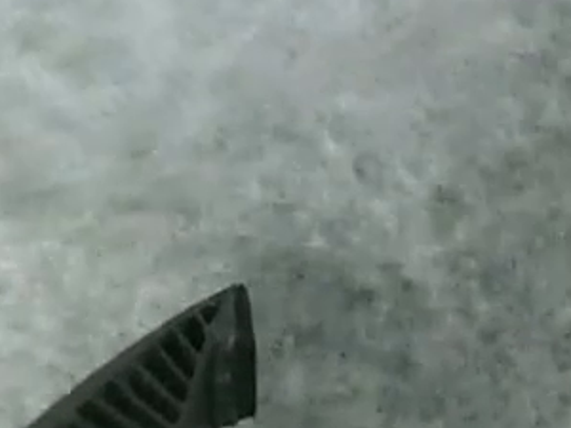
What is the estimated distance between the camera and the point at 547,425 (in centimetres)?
14.4

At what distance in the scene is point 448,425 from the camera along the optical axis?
5.61 inches

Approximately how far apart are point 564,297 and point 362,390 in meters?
0.037

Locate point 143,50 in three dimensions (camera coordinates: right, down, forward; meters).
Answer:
(-0.023, -0.026, 0.138)

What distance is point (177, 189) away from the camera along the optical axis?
0.138m

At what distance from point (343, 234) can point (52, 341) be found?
0.160 ft

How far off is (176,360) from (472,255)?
53 mm

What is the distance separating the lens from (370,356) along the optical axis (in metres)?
0.141

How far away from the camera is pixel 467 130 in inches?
5.61

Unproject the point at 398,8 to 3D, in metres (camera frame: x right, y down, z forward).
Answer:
(0.019, -0.034, 0.141)

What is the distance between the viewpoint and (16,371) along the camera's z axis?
0.136m

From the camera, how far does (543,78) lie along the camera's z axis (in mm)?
144

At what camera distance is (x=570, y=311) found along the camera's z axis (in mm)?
145

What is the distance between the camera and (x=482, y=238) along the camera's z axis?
0.468ft

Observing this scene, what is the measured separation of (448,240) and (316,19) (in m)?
0.042

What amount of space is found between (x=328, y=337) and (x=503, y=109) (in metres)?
0.048

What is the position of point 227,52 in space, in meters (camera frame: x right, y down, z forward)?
(-0.009, -0.026, 0.139)
